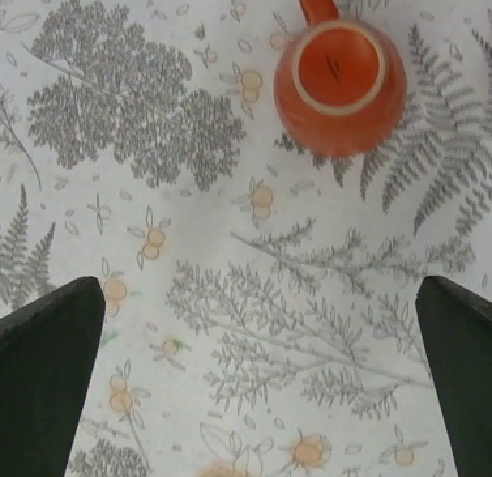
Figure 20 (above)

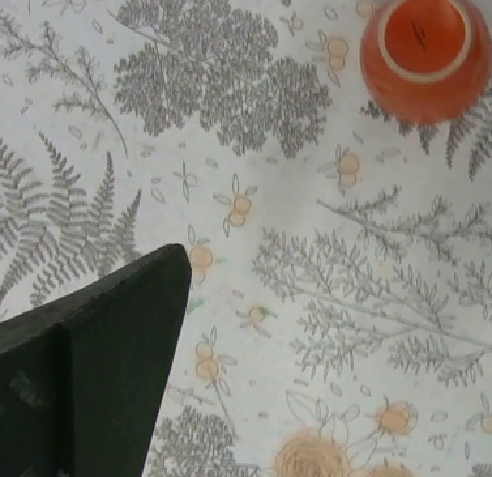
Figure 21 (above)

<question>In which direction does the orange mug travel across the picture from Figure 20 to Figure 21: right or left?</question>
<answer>right</answer>
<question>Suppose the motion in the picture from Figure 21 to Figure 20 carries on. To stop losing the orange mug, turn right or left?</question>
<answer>left</answer>
